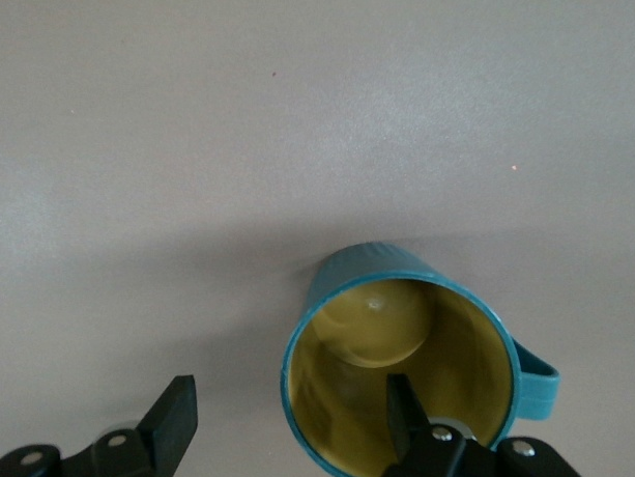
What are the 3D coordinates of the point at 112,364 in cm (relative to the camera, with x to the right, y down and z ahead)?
(-12.4, 7.6, 24.0)

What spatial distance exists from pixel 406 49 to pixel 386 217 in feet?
0.291

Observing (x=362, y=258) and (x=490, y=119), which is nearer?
(x=362, y=258)

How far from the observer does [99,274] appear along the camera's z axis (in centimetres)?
23.4

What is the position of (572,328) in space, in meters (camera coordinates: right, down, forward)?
(0.144, 0.051, 0.224)

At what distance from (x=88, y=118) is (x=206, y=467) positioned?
218 millimetres

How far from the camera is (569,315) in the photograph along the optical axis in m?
0.223

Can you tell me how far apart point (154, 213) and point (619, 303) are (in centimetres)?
26.6

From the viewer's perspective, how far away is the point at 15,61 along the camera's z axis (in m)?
0.221

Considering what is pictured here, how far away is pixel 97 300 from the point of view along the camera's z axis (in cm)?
23.6

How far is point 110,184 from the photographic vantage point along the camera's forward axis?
0.744ft

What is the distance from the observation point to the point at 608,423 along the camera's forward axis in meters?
0.230

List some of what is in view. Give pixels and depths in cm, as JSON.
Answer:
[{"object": "cup", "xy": [367, 329], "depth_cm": 22.7}, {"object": "handle", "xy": [538, 391], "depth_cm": 14.5}]

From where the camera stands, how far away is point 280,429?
0.241 metres

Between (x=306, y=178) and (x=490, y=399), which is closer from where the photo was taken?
(x=490, y=399)

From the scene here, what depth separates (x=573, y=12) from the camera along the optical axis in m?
0.204

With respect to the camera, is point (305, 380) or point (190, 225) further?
point (190, 225)

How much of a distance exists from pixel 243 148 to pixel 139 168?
0.199 feet
